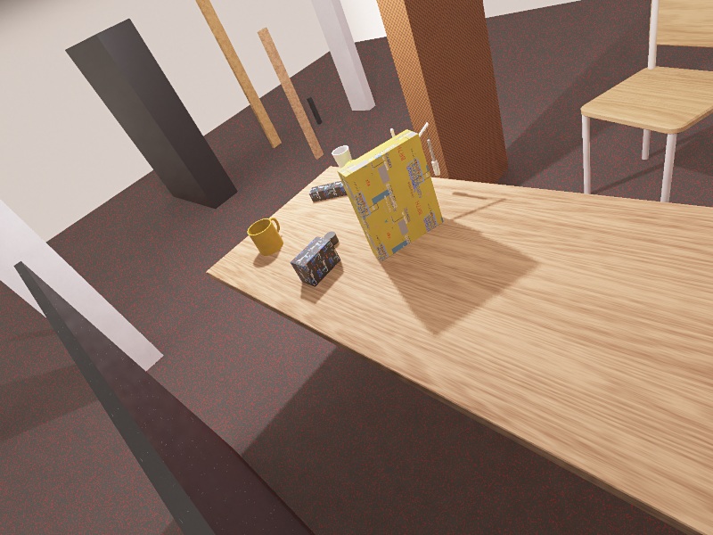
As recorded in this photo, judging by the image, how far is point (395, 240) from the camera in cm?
114.8

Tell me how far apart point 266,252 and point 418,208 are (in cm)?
54.1

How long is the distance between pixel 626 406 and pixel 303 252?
81.6 cm

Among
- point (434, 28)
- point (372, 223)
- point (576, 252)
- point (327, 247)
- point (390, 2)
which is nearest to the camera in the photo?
point (576, 252)

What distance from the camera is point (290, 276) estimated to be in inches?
49.79

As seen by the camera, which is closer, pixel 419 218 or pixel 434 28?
pixel 419 218

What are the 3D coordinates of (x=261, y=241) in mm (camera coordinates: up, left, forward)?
(84, 305, 1360)

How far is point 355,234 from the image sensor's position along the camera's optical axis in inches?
51.54

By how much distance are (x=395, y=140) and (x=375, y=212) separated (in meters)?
0.183

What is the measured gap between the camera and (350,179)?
3.300 feet

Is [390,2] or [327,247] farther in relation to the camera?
[390,2]

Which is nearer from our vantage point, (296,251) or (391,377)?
(296,251)

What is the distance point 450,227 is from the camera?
1.164 meters

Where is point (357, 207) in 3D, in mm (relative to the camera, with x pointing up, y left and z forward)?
(150, -3, 1058)

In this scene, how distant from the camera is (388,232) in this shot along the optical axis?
3.692 ft

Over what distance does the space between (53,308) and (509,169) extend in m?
2.346

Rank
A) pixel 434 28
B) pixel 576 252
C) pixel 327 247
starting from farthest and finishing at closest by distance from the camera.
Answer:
1. pixel 434 28
2. pixel 327 247
3. pixel 576 252

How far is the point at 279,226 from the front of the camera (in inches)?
57.08

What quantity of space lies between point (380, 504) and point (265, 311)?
4.077 ft

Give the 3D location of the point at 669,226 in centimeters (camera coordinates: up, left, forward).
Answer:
(8.8, -66.8, 90.3)

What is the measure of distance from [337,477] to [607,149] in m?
2.164

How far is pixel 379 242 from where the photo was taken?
44.44 inches

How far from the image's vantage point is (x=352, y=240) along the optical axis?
128.9cm
